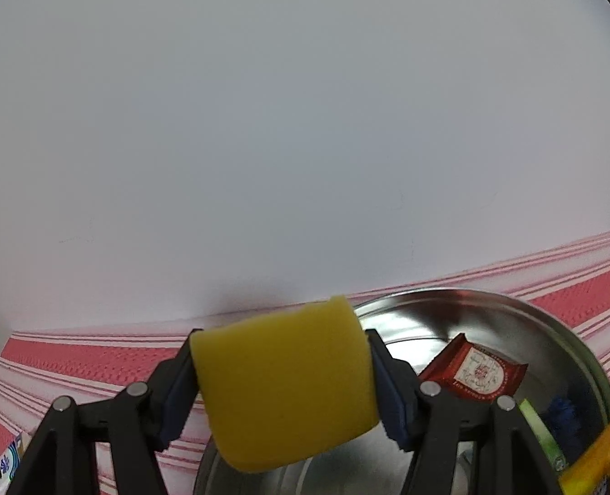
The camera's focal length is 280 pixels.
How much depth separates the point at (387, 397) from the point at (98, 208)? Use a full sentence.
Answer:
The depth of the point at (98, 208) minus the depth of the point at (387, 397) comes out to 13.0 cm.
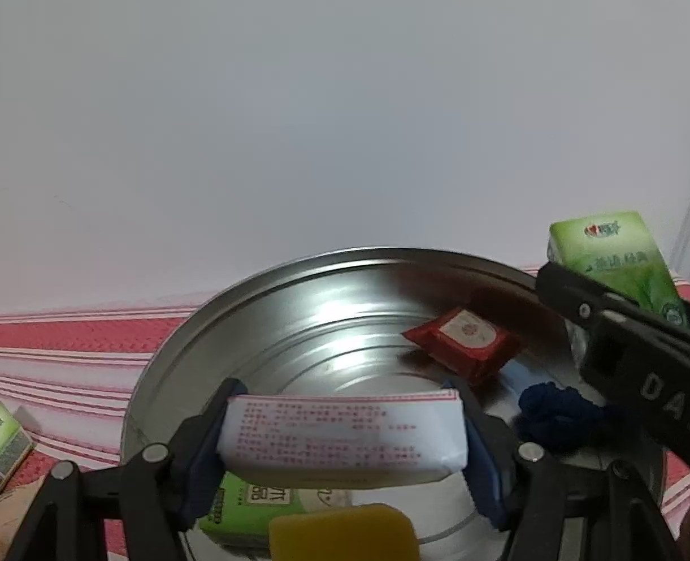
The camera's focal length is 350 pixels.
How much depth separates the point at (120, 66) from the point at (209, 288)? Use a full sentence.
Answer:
The depth of the point at (209, 288) minus the depth of the point at (120, 66) comes out to 12.7 cm.
